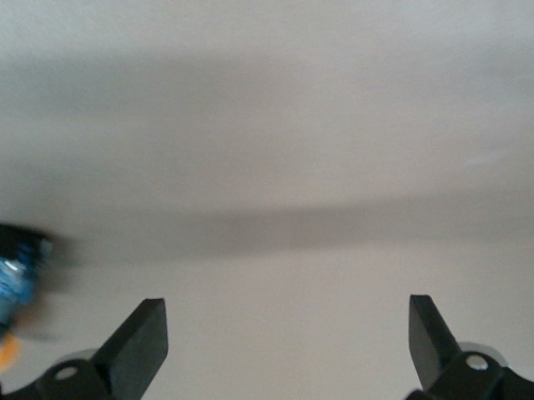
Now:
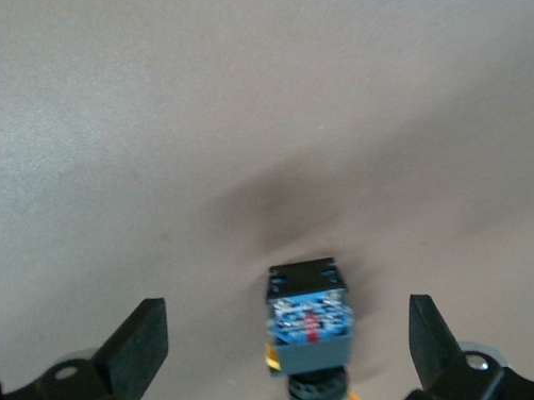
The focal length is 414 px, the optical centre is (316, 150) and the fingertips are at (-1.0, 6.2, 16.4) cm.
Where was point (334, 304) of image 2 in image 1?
[7, 273]
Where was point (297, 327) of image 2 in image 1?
out of view
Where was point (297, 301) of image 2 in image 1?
out of view
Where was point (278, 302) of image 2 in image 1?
out of view
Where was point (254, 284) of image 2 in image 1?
out of view
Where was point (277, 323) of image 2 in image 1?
out of view
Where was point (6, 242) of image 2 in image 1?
out of view
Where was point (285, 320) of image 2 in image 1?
out of view
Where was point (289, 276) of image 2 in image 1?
out of view
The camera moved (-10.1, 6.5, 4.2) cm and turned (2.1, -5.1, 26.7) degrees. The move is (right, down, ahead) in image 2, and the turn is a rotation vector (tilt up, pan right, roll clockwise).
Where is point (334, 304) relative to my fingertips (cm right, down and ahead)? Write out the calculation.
Match in image 1: (7, 273)
Lens distortion: small
With the camera's turn undone = (7, 273) rotated by (-2.1, 5.1, -26.7) degrees = (141, 396)
Parallax in x = 141 - 334 = -193 px
Pixels from centre = 141 - 316 = -175 px
Depth = (focal length * move right - pixels from centre * move ahead) / parallax = (414 * (-10.1) - (-175) * 4.2) / (-193) = (-4181.4 - (-735)) / (-193) = -3446.4 / (-193) = 17.9 cm
Right of the camera = (x - centre x) * depth / focal length = (334 - 316) * 17.9 / 414 = 0.8 cm
Down from the camera = (y - centre y) * depth / focal length = (304 - 150) * 17.9 / 414 = 6.7 cm
Offset = (right, down, depth) - fingertips = (0.8, 6.7, 17.9) - (-1.0, 6.2, 16.4) = (1.8, 0.5, 1.5) cm
Between the fingers? maybe
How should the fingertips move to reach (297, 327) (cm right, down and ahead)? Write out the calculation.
Match in image 1: out of view, so can't triangulate
Depth ≈ 17.7 cm
Right of the camera = (x - centre x) * depth / focal length = (297 - 316) * 17.7 / 414 = -0.8 cm
Down from the camera = (y - centre y) * depth / focal length = (327 - 150) * 17.7 / 414 = 7.6 cm
Offset = (right, down, depth) - fingertips = (-0.8, 7.6, 17.7) - (-1.0, 6.2, 16.4) = (0.2, 1.4, 1.3) cm
Between the fingers? maybe
